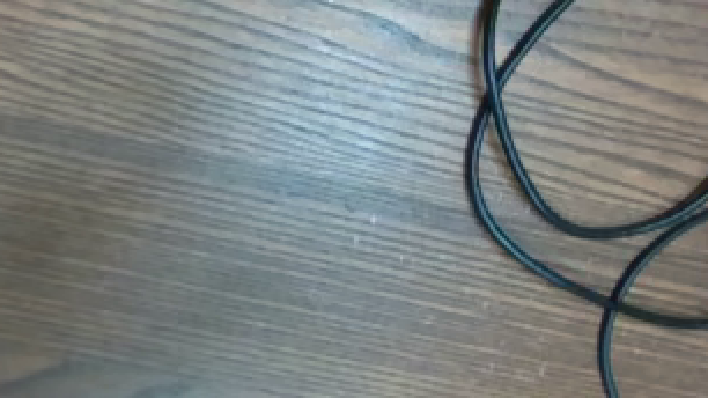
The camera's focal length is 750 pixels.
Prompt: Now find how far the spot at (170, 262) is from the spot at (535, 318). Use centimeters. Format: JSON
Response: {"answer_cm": 15.4}

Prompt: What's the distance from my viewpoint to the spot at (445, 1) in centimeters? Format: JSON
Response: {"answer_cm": 30.9}

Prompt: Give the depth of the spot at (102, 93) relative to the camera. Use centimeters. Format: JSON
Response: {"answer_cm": 28.2}

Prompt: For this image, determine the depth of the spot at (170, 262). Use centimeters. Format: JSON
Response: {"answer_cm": 29.2}

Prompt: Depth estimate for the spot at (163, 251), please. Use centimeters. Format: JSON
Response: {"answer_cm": 29.1}

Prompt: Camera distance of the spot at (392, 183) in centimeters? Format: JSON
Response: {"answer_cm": 30.9}

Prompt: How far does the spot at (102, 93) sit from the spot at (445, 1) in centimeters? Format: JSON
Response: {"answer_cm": 14.0}

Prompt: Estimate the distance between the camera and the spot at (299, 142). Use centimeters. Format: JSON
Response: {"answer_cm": 30.0}

